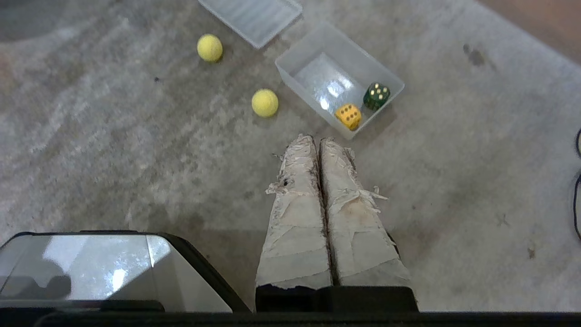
depth reading for the yellow die at (x=347, y=112) (inches) = 26.8
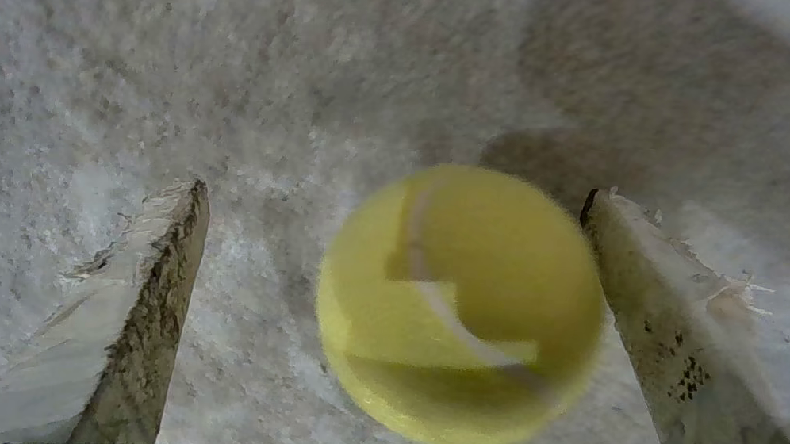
depth reading for the tennis ball (inches) = 4.0
